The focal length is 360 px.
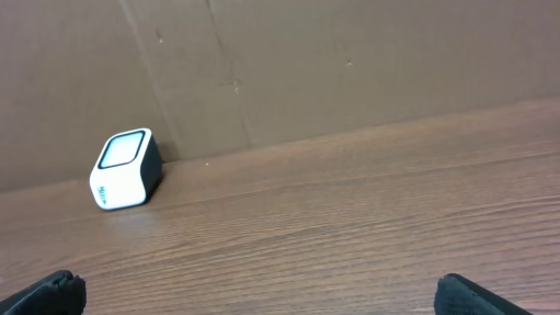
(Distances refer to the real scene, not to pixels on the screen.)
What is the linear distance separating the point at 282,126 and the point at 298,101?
0.182 feet

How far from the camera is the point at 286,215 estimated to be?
443mm

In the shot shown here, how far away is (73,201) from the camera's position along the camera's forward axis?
639 mm

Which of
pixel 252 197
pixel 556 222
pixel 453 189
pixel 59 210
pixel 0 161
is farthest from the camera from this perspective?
pixel 0 161

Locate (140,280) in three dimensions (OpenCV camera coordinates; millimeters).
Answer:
(-158, 139, 395)

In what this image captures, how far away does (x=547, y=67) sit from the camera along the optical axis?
539mm

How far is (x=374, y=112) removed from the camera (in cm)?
60.3

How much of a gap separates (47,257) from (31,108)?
0.354 metres

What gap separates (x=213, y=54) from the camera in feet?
1.939

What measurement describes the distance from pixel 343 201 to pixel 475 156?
0.589 feet

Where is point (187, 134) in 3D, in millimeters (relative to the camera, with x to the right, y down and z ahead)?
(-174, -43, 667)

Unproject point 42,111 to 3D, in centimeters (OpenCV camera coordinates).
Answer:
(-47.3, -9.2, 68.5)

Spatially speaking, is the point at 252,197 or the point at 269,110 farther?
the point at 269,110

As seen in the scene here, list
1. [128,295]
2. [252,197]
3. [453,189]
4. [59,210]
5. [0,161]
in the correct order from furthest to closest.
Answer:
1. [0,161]
2. [59,210]
3. [252,197]
4. [453,189]
5. [128,295]

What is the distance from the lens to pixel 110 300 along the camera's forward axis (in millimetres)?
378

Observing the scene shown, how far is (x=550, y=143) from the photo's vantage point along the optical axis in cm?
44.8

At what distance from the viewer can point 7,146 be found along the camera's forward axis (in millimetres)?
738

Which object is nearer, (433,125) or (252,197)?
(252,197)

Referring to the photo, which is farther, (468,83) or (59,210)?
(59,210)

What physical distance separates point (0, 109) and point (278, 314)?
72.5cm

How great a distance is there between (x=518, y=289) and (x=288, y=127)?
42.2cm

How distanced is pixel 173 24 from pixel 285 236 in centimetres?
39.5

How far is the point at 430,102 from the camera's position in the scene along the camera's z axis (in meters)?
0.584
